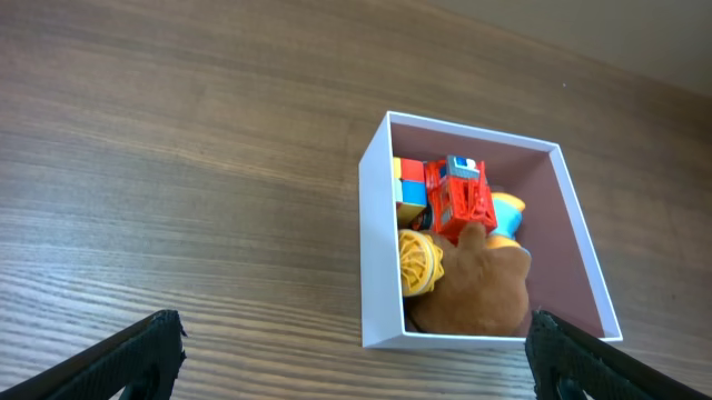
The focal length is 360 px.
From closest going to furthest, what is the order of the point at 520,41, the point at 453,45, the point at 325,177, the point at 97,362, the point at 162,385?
the point at 97,362 < the point at 162,385 < the point at 325,177 < the point at 453,45 < the point at 520,41

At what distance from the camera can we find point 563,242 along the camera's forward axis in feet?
1.11

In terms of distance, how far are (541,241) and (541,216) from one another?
0.03 meters

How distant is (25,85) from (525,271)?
1.576ft

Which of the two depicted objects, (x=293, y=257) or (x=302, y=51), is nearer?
(x=293, y=257)

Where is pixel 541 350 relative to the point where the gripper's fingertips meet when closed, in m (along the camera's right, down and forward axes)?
(0.046, 0.003, -0.007)

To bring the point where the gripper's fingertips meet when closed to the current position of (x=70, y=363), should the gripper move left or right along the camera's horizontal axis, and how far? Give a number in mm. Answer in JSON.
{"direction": "left", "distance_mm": 51}

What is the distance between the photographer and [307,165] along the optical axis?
37.9cm

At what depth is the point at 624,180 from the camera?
0.51m

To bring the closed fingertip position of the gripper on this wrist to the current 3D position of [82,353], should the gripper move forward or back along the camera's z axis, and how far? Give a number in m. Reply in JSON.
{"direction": "back", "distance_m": 0.027}

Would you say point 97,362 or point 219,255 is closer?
point 97,362

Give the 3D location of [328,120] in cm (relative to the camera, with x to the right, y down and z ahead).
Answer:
(-3.3, -9.2, 41.5)

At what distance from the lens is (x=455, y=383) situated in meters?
0.32

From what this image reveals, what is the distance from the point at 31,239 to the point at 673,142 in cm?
85.0

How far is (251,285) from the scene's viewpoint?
0.31 metres

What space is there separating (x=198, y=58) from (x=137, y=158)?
14.3cm

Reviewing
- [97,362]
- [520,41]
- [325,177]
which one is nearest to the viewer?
[97,362]

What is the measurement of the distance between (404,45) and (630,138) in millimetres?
388

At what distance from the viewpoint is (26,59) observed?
1.140 ft

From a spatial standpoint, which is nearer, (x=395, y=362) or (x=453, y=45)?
(x=395, y=362)

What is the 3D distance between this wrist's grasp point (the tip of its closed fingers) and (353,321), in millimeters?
236

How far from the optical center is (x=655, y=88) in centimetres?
65.7

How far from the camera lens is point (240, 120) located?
0.38 metres

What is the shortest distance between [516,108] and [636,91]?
294 mm

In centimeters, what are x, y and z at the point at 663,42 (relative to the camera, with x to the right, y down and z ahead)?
(52.6, -27.2, 61.4)

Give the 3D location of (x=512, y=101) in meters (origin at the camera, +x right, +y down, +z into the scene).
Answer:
(0.226, -0.145, 0.523)

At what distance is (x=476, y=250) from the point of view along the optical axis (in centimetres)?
29.7
